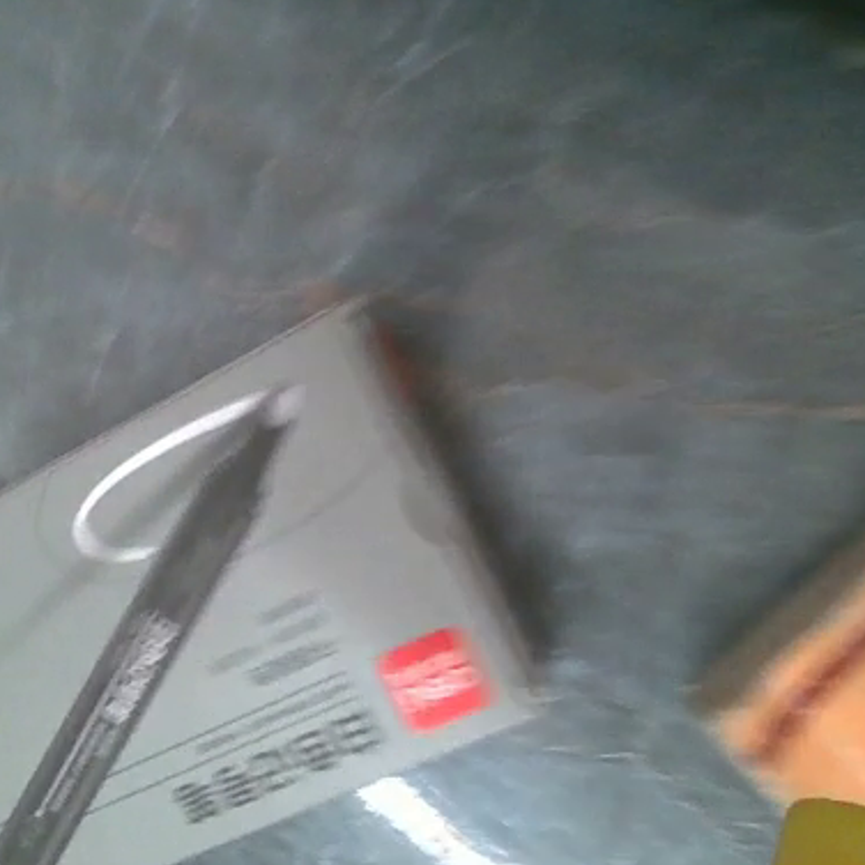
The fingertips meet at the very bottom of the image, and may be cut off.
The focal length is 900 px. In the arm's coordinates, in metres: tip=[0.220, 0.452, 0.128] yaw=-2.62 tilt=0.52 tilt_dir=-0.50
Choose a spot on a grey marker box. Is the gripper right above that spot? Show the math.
Grey marker box: pixel (353, 652)
Spot straight below the gripper: (485, 694)
Gap right in the picture ≈ -0.025 m
Gap up in the picture ≈ 0.006 m
Picture right, in the arm's axes = (cos(yaw), sin(yaw)) = (cos(-2.62), sin(-2.62)) = (-0.867, -0.498)
Picture up, in the arm's axes = (-sin(yaw), cos(yaw)) = (0.498, -0.867)
Move = gap right × picture right + gap up × picture up = -0.025 × (-0.867, -0.498) + 0.006 × (0.498, -0.867) = (0.025, 0.007) m
Target = tip + move = (0.220, 0.452) + (0.025, 0.007) = (0.245, 0.459) m
Length of the move = √(0.025² + 0.007²) = 0.026 m
Lined up (within 0.02 m)? 0.026 ≥ 0.02, so no
